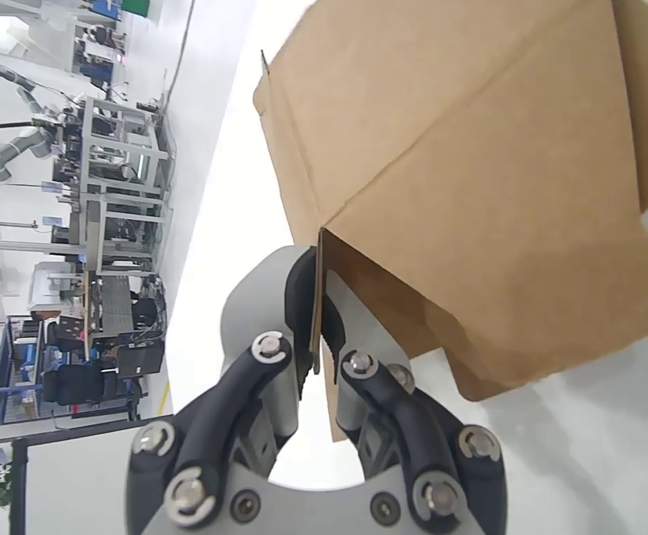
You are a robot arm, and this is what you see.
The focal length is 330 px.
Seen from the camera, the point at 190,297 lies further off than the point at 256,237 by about 0.15 metres.
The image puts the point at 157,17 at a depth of 4.58 metres.
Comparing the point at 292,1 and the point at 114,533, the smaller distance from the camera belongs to the point at 292,1.
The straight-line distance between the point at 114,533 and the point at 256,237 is 0.60 metres.
